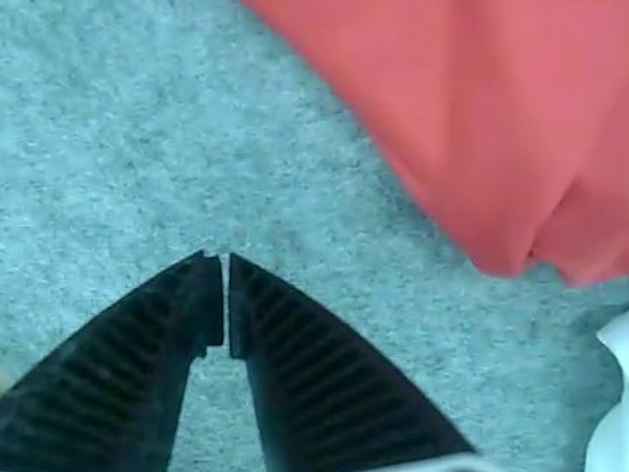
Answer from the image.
Input: closer to camera: point (504, 65) or point (559, 337)? Answer in a sentence.
Output: Looking at point (504, 65) and point (559, 337), the camera sits closer to point (504, 65).
Input: distance camera point (447, 340)
Answer in a sentence.
Output: The image puts point (447, 340) at a depth of 19.9 centimetres.
Input: From this vantage point, how far off is point (329, 453)? Answer in a sentence.
Output: By my estimate, point (329, 453) is 8.9 centimetres from the camera.
Input: how far away is point (329, 444) from the camera in this shot
Answer in a sentence.
Output: Point (329, 444) sits 9.0 centimetres from the camera.
Input: distance from camera to point (529, 230)? Answer in a sentence.
Output: Relative to the camera, point (529, 230) sits at a depth of 15.5 centimetres.
Input: what depth is point (335, 219) at
Answer in a sentence.
Output: The distance between the lens and point (335, 219) is 17.7 centimetres.
Input: Length of the straight line joining point (335, 219) and point (529, 230)? Answer in a sentence.
Output: Going straight from point (335, 219) to point (529, 230) covers 4.8 centimetres.
